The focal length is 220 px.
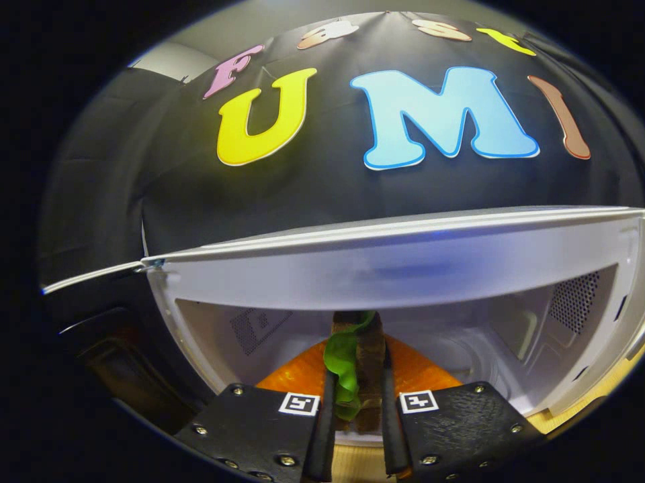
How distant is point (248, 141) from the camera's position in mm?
459

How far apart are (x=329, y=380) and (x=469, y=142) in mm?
430

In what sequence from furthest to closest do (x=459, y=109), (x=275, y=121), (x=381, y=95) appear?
(x=275, y=121)
(x=381, y=95)
(x=459, y=109)

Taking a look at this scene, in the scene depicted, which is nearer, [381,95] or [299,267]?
[299,267]

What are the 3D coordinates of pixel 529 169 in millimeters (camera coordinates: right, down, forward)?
(369, -165, 248)

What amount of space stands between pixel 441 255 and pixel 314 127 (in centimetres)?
44.1

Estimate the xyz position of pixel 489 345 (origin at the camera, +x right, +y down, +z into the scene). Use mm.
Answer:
(210, 157, 193)

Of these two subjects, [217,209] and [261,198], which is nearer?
[261,198]

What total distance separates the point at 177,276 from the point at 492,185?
436mm

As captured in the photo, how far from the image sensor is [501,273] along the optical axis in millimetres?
58

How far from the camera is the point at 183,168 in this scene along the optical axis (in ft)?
1.83

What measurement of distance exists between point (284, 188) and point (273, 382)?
0.41 m

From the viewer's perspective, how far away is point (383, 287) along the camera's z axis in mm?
73

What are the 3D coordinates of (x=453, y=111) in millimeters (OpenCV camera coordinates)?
(228, -289, 288)

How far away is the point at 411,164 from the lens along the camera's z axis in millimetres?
340

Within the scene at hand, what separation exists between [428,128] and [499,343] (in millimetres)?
414

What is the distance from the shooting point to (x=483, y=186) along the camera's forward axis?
0.29 m

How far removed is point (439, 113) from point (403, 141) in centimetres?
10.4

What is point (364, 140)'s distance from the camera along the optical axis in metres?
0.37

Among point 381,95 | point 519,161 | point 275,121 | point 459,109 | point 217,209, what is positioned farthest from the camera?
point 217,209

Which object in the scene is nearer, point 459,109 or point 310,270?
point 310,270

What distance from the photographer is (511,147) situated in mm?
253

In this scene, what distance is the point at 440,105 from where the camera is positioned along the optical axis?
0.975 ft
